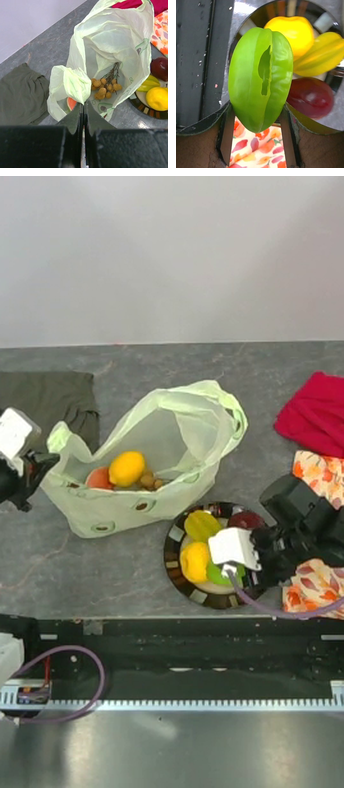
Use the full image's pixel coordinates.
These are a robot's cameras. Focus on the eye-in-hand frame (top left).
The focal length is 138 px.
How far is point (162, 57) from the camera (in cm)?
44.9
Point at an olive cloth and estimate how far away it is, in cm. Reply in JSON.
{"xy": [17, 94], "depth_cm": 53.6}
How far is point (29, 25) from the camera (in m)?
0.641
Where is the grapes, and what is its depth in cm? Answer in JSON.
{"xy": [106, 86], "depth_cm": 48.6}
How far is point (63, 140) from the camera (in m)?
0.035
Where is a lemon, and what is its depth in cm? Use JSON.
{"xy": [159, 98], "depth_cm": 40.4}
